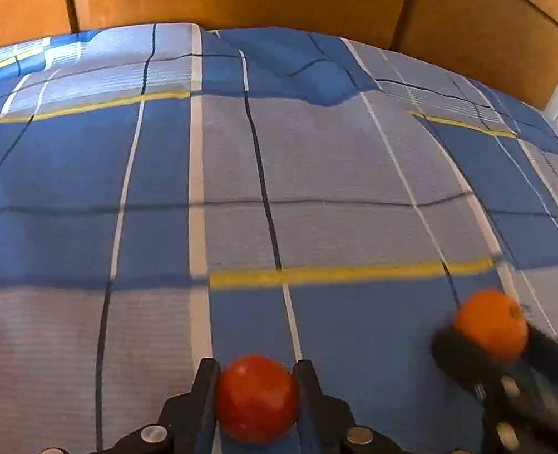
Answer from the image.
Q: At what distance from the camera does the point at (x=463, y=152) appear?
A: About 10.4 in
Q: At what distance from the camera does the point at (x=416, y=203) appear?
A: About 8.0 in
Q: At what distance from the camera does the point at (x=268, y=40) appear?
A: About 12.0 in
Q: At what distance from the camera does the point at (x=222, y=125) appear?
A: About 8.8 in
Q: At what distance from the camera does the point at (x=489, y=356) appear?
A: About 4.4 in
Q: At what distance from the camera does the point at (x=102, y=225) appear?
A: About 6.2 in
